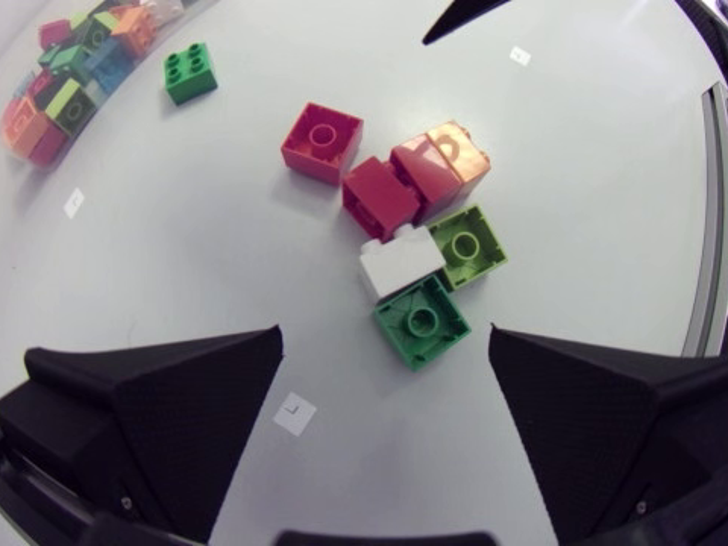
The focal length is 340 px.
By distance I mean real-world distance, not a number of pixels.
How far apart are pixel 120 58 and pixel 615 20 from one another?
1.632 feet

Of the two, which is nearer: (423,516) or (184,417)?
(184,417)

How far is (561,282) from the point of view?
17.3cm

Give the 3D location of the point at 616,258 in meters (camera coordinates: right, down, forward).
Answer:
(0.162, -0.006, 0.178)

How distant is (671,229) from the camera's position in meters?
0.185

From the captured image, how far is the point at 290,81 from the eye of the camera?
0.190 metres

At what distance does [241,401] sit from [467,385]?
11.6cm

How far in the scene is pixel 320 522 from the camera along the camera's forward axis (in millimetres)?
145

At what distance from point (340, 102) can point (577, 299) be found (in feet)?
0.601

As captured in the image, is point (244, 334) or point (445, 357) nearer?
point (244, 334)

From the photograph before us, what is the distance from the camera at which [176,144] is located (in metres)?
0.179

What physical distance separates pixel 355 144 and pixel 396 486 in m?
0.177

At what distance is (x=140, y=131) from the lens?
7.08 inches

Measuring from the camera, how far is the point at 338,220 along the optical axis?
0.174 meters

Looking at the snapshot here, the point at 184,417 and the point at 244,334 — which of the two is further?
the point at 244,334

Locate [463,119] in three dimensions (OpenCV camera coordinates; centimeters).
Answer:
(6.1, -9.4, 19.0)

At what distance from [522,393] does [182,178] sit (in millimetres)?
195

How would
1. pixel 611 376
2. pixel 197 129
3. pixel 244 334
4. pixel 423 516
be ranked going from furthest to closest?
pixel 197 129 → pixel 423 516 → pixel 244 334 → pixel 611 376

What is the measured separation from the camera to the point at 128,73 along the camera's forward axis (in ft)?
0.608

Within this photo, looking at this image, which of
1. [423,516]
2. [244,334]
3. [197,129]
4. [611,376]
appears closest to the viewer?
[611,376]

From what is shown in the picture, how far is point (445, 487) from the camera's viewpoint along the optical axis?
0.151 meters

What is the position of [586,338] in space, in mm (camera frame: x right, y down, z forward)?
(128, 41, 168)

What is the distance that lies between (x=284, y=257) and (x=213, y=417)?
0.353ft
